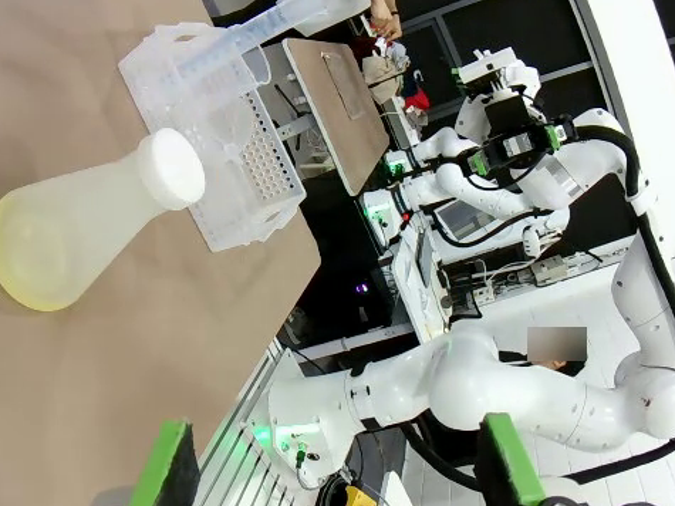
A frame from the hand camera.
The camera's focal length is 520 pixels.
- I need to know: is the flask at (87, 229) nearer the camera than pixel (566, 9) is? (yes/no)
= Yes
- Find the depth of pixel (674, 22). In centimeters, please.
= 328.9
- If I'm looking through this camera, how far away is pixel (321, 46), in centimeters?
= 210.7
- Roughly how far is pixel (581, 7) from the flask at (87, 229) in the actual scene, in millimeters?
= 4368
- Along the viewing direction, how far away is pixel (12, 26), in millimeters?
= 403
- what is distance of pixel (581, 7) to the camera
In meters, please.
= 3.551
